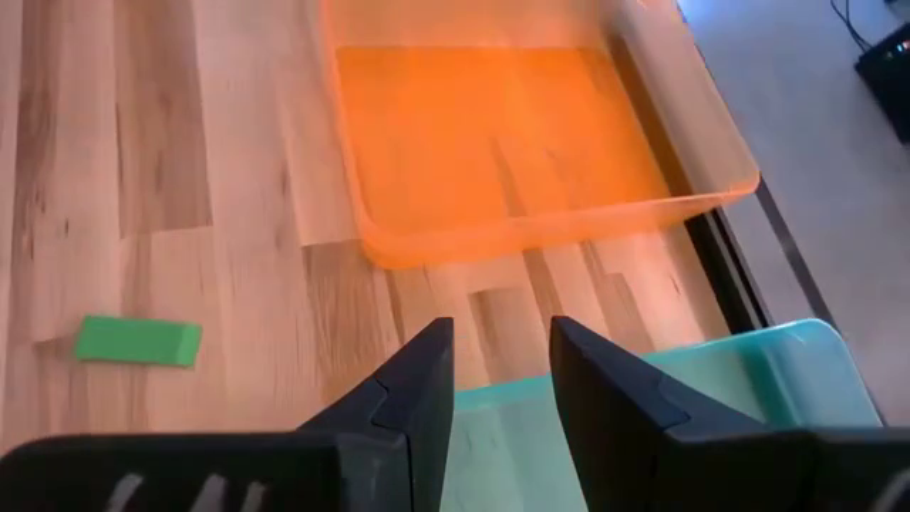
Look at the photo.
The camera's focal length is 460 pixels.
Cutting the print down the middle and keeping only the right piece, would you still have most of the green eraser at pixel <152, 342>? no
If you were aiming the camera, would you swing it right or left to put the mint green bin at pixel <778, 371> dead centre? right
